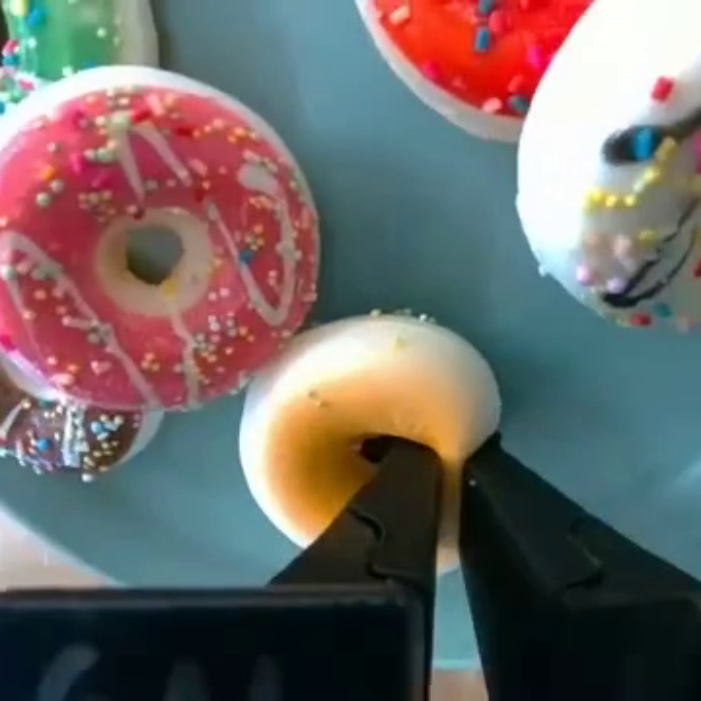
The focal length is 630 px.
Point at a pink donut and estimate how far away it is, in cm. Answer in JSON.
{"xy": [129, 154], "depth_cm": 8.0}
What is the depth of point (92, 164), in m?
0.080
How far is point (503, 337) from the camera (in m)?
0.105
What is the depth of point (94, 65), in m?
0.093
